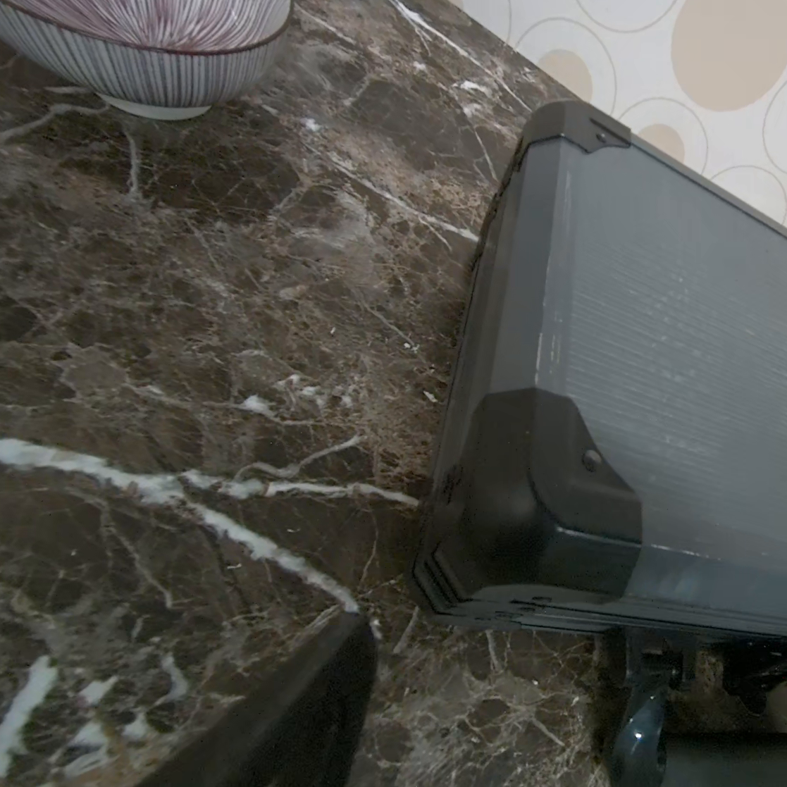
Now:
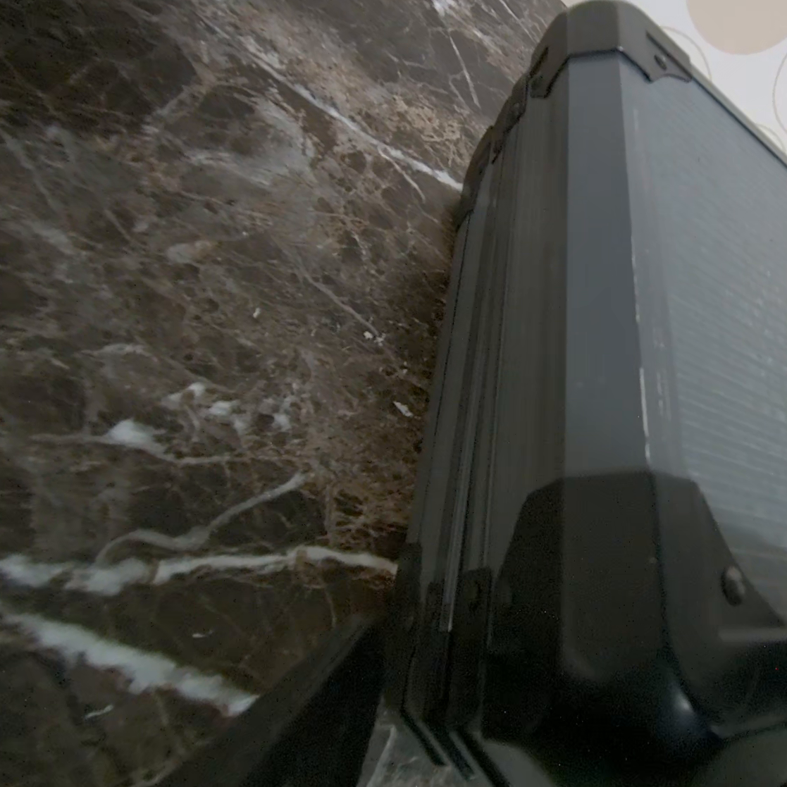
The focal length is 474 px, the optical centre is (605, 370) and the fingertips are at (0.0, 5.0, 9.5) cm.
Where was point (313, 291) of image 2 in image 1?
[370, 316]
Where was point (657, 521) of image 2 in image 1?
[534, 413]
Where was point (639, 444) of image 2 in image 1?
[531, 374]
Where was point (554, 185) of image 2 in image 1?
[513, 227]
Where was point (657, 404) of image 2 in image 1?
[549, 353]
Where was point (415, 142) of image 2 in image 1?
[445, 210]
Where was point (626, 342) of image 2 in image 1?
[535, 319]
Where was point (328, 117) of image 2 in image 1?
[384, 199]
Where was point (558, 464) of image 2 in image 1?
[489, 386]
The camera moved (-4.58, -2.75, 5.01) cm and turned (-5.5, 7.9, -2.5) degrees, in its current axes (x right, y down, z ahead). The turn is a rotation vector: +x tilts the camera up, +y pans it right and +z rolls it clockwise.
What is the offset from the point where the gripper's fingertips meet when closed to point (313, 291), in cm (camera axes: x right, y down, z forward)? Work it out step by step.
Same point in image 1: (370, 316)
Lens distortion: small
Without the rotation = (370, 316) rotated by (5.5, -7.9, 2.5) degrees = (281, 250)
Shift in y = 250 − 291 = -41 px
Pixels from centre = 250 − 370 = -120 px
Depth = (focal length × move down − pixels from centre × move ahead) ÷ shift = (474 × (-2.75) − (-120) × 5.01) ÷ (-41) = (-1303.5 − (-601.2)) ÷ (-41) = -702.3 ÷ (-41) = 17.1 cm
Right of the camera = (x − centre x) × depth ÷ focal length = (313 − 605) × 17.1 ÷ 474 = -10.5 cm
Down from the camera = (y − centre y) × depth ÷ focal length = (291 − 370) × 17.1 ÷ 474 = -2.9 cm
From the fingertips = (right, down, depth) − fingertips = (-10.5, -2.9, 17.1) − (0.0, 5.0, 9.5) = (-10.5, -7.9, 7.6) cm
Between the fingers? no
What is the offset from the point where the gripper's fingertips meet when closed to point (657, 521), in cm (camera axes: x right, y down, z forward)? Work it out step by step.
Same point in image 1: (534, 413)
Lens distortion: small
Without the rotation = (534, 413) rotated by (5.5, -7.9, 2.5) degrees = (465, 363)
Shift in x = 465 − 657 = -192 px
Pixels from centre = 465 − 605 = -140 px
Depth = (focal length × move right − pixels from centre × move ahead) ÷ shift = (474 × (-4.58) − (-140) × 5.01) ÷ (-192) = (-2170.92 − (-701.4)) ÷ (-192) = -1469.52 ÷ (-192) = 7.7 cm
Right of the camera = (x − centre x) × depth ÷ focal length = (657 − 605) × 7.7 ÷ 474 = 0.8 cm
Down from the camera = (y − centre y) × depth ÷ focal length = (521 − 370) × 7.7 ÷ 474 = 2.5 cm
From the fingertips = (right, down, depth) − fingertips = (0.8, 2.5, 7.7) − (0.0, 5.0, 9.5) = (0.8, -2.5, -1.8) cm
Between the fingers? no
